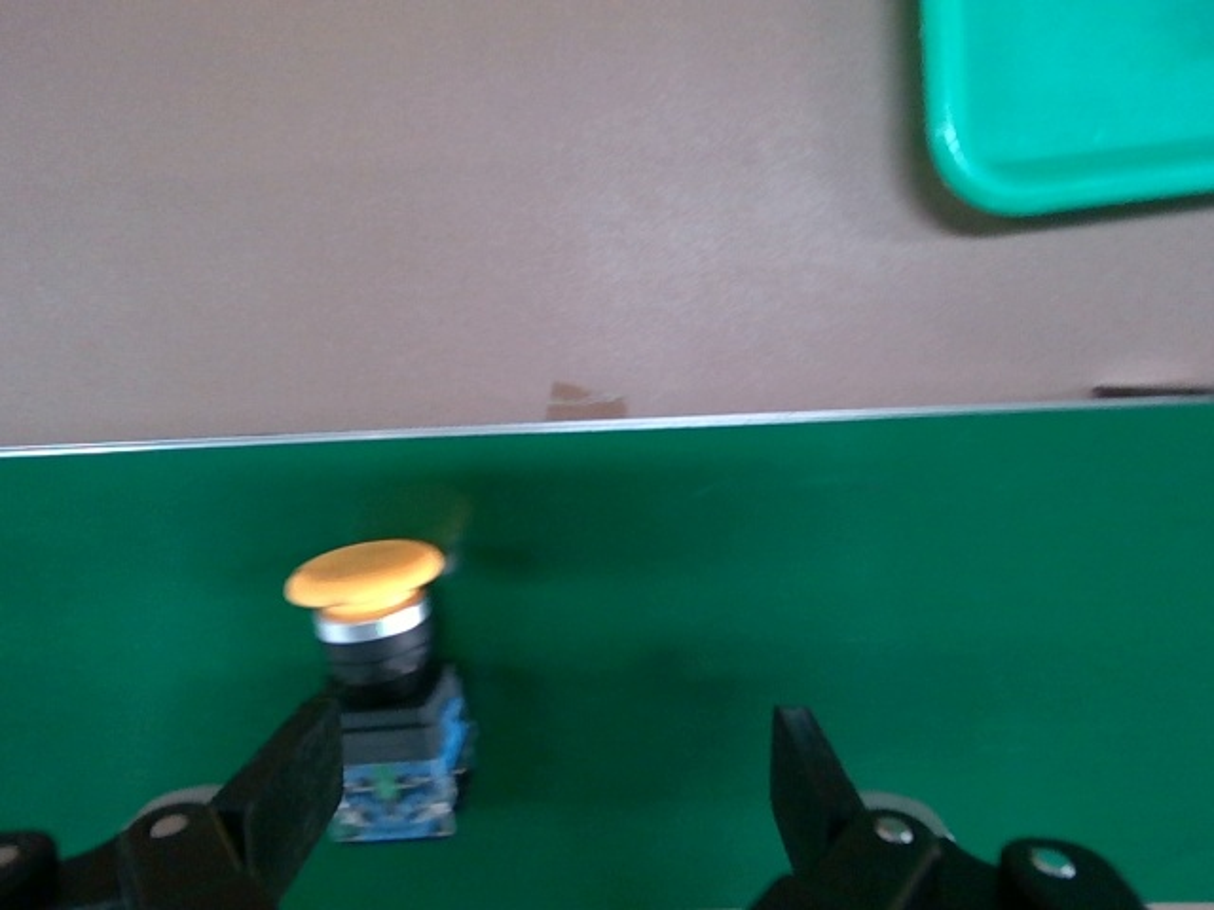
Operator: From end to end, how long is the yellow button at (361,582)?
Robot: Roughly 40 millimeters.
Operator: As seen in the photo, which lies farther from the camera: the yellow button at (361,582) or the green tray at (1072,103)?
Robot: The green tray.
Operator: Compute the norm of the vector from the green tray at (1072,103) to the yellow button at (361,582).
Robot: Roughly 283 millimeters.
